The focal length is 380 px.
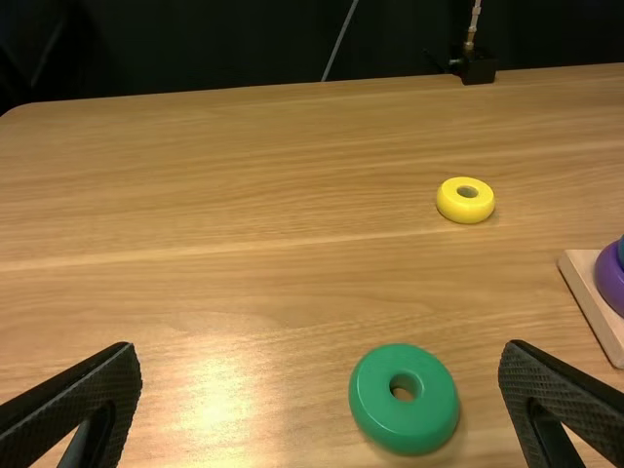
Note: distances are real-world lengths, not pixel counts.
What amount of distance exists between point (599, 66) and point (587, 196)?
0.382 metres

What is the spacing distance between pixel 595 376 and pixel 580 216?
0.518 feet

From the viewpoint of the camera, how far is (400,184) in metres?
0.370

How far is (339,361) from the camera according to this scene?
0.233 metres

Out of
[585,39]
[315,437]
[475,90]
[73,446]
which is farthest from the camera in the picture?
[585,39]

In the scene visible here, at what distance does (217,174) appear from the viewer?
0.398 m

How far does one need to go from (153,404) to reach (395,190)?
0.861 feet

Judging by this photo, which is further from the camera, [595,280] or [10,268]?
[10,268]

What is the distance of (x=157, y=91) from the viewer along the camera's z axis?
24.65 inches

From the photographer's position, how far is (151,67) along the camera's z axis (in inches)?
23.75

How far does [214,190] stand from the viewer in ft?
1.232

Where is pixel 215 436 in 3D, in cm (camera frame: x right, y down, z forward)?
(-5.3, 10.9, 20.2)

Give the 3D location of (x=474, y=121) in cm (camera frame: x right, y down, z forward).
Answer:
(19.5, -13.6, 46.5)

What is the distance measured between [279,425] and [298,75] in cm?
56.4

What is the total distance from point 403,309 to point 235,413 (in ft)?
0.409

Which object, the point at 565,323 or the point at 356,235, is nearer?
the point at 565,323

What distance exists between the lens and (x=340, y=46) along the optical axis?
61.2 cm

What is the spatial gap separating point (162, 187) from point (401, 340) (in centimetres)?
27.7

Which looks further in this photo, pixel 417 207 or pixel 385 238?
pixel 417 207

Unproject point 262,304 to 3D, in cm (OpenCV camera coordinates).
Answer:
(-3.7, 5.1, 26.8)

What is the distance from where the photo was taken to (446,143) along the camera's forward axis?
42.5 centimetres

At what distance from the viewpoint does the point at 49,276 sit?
29.7 centimetres

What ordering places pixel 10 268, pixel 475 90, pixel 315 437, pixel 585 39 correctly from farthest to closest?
1. pixel 585 39
2. pixel 475 90
3. pixel 10 268
4. pixel 315 437
